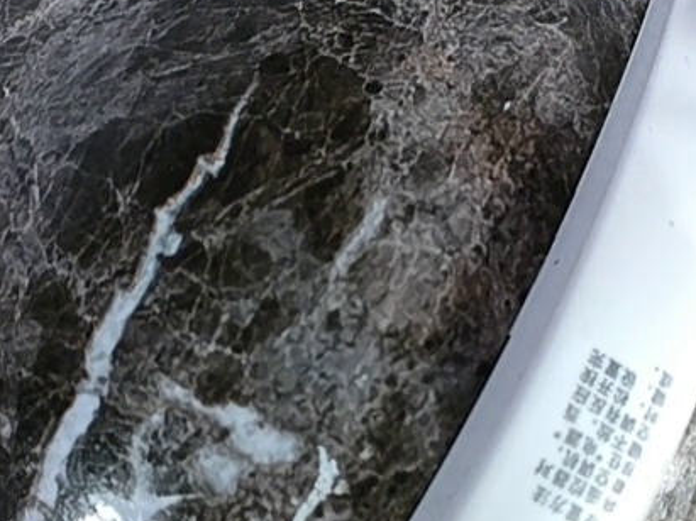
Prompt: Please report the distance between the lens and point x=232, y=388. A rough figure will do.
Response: 10 centimetres

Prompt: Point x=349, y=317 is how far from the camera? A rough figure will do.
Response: 10 centimetres

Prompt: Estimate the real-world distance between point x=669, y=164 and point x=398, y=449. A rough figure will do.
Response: 7 centimetres

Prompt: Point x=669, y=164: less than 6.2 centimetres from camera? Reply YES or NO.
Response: NO

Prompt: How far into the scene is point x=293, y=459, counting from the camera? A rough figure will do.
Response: 10 centimetres

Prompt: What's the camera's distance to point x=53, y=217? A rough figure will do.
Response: 10 centimetres

